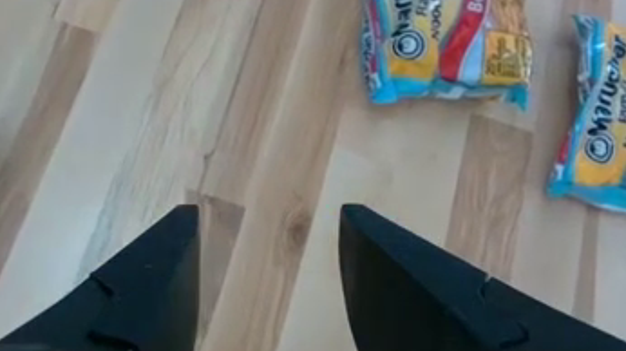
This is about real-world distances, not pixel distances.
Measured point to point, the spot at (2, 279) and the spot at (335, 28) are 28.4 centimetres apart.
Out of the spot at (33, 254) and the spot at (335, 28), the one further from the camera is the spot at (335, 28).
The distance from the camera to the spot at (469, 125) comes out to 43.6 centimetres.
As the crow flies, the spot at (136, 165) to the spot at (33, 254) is 8.5 centimetres.
